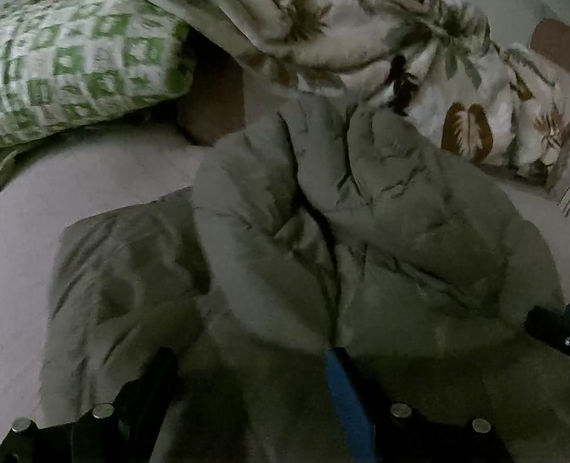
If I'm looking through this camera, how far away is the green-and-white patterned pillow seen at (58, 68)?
22.5cm

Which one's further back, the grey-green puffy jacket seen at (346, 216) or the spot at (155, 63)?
the spot at (155, 63)

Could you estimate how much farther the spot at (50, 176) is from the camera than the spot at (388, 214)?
13.2cm

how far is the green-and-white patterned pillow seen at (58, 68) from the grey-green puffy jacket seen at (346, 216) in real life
34.6cm

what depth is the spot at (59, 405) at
9.8cm

